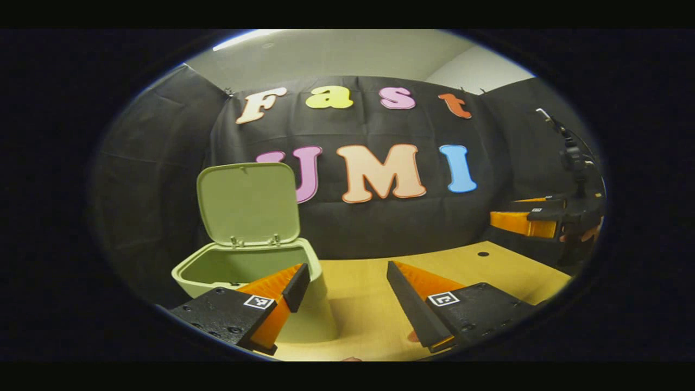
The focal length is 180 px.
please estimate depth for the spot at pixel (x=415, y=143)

27 inches

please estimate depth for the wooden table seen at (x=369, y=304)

17 inches

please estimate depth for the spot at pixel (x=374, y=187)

27 inches

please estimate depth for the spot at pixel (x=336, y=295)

20 inches

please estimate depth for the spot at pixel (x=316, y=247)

29 inches

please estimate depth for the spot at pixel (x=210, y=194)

10 inches

